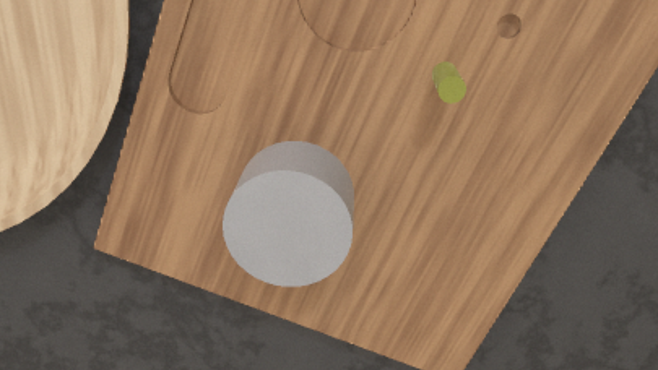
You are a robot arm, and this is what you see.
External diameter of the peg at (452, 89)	0.4 in
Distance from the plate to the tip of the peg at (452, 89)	1.0 in
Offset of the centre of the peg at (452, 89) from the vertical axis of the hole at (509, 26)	1.2 in
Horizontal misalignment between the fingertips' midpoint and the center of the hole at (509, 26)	3.2 in
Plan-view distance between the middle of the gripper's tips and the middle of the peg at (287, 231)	1.4 in
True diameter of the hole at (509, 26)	0.4 in
